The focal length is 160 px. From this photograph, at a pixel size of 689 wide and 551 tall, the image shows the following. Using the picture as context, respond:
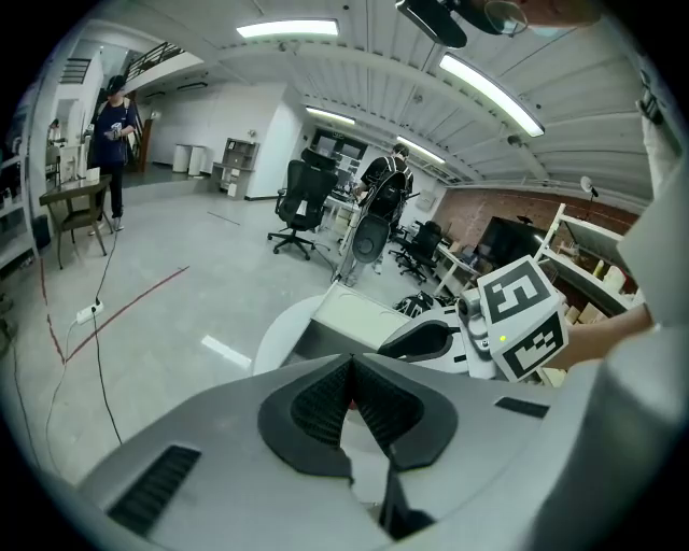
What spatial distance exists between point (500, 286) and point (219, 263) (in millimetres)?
1742

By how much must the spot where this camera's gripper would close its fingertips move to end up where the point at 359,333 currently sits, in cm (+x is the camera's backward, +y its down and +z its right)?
(-18.6, 5.5, 1.1)

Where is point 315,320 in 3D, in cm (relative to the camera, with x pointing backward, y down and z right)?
(-28.6, 8.1, -6.0)

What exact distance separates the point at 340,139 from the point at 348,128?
380mm

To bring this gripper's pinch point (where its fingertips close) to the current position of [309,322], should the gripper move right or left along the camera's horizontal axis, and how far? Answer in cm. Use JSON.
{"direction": "left", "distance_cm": 7.9}

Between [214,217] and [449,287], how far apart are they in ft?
14.161

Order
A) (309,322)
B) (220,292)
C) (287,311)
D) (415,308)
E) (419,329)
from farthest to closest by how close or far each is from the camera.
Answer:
(415,308), (220,292), (287,311), (309,322), (419,329)

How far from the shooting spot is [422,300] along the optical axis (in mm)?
1318

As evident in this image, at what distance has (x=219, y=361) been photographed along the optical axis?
2.207ft

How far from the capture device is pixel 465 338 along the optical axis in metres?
0.139

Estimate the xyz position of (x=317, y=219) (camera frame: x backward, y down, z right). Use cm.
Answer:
(-177.2, -64.5, -36.1)

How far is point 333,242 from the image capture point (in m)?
2.807

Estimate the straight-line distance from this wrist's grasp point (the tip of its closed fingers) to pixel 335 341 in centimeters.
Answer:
20.3

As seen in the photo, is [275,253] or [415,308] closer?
[415,308]

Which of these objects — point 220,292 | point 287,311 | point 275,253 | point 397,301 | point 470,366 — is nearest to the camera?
point 470,366

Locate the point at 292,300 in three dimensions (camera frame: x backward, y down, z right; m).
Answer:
(-1.290, 0.208, -0.466)

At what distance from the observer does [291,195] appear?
5.027 ft

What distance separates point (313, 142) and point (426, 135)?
3083mm

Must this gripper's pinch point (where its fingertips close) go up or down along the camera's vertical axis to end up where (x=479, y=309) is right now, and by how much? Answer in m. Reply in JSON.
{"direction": "up", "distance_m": 0.020}

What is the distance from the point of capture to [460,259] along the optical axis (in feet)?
7.995

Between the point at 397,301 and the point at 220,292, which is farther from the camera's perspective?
the point at 397,301

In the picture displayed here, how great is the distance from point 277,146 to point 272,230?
2382mm

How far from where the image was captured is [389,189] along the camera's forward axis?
128.8cm

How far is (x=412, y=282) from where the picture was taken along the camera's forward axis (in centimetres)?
271.7

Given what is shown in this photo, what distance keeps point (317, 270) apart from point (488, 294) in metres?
1.774

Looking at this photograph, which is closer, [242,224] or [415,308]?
[415,308]

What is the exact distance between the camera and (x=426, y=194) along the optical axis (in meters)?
3.982
